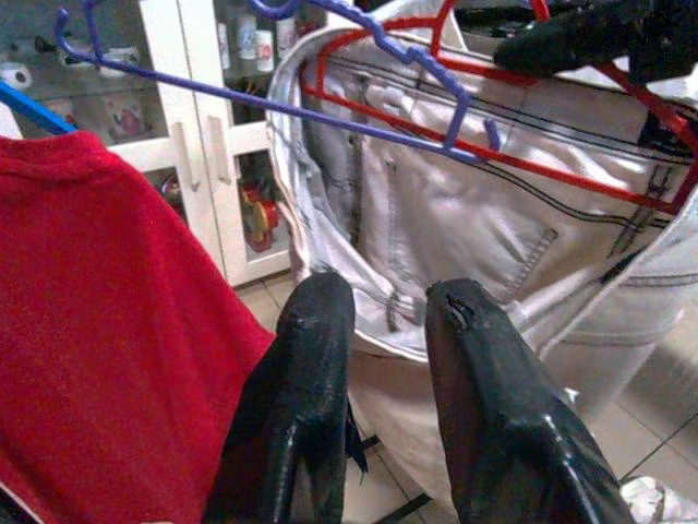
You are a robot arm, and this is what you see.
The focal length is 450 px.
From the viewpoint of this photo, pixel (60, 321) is 25.0 cm away.
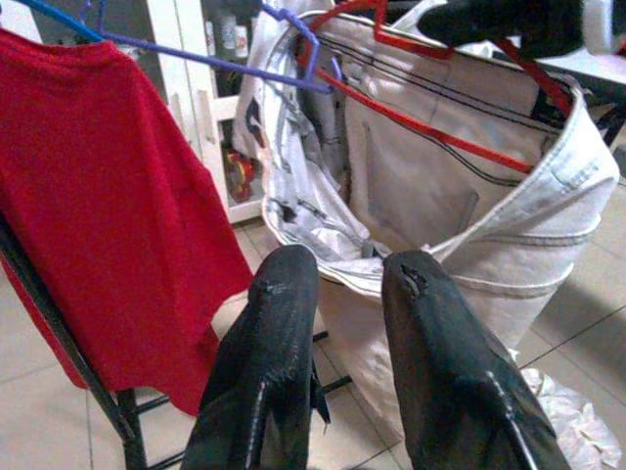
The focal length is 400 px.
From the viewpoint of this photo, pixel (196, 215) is 44.6 cm away.
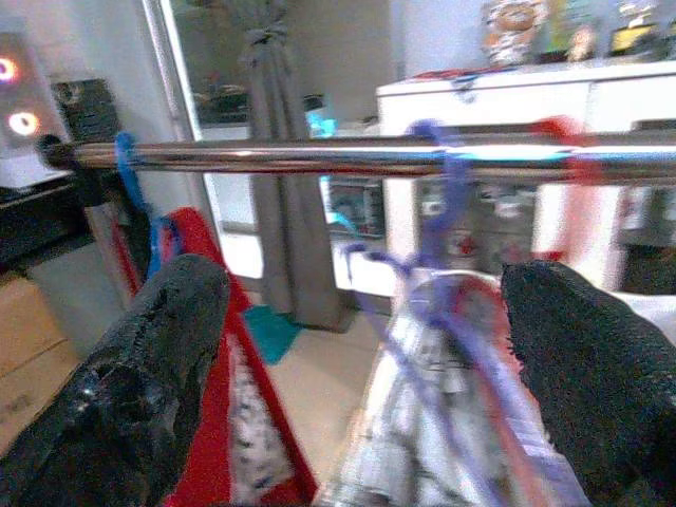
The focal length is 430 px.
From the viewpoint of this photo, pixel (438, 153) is 20.3 cm away.
